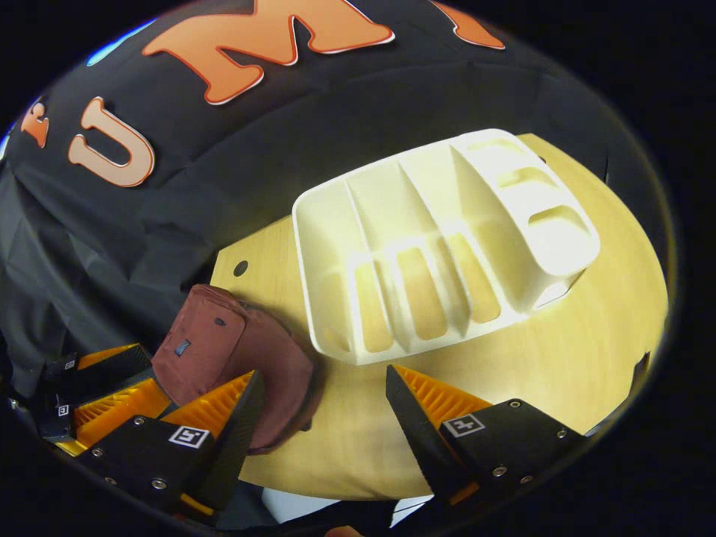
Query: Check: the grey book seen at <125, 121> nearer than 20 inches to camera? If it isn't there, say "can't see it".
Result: can't see it
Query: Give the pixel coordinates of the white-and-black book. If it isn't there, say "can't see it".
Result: can't see it
Query: The maroon schoolbag — depth in inches? Just the number. If it isn't there, say "can't see it".
Result: 13.1
Query: Work out how far the white slotted bookshelf seen at <439, 238> is from the camera's viewpoint. In inches, please. Just the number. If it isn't there, say "can't see it".
Result: 15.2
